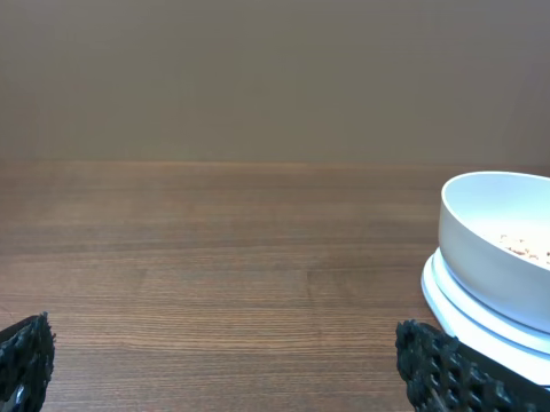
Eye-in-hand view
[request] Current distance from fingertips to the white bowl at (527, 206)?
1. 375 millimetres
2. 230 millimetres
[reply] 1
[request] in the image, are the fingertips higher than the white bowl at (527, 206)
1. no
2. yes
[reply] 1
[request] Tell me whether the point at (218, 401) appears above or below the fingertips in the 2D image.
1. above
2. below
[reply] 2
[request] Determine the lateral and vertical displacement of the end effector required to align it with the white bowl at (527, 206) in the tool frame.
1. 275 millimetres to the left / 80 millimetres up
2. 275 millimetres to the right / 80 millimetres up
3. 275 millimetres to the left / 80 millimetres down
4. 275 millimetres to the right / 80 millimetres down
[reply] 4
